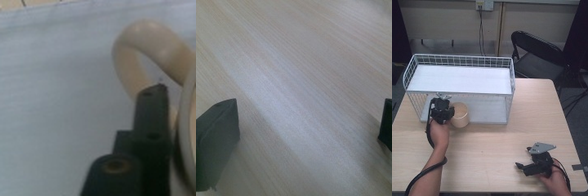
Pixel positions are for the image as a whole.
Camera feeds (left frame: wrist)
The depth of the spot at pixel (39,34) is 22.5 cm.
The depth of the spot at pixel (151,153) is 7.7 cm.
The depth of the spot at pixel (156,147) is 7.7 cm.
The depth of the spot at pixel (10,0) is 25.5 cm.
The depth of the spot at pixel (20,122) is 19.4 cm.
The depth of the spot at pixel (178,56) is 11.2 cm.
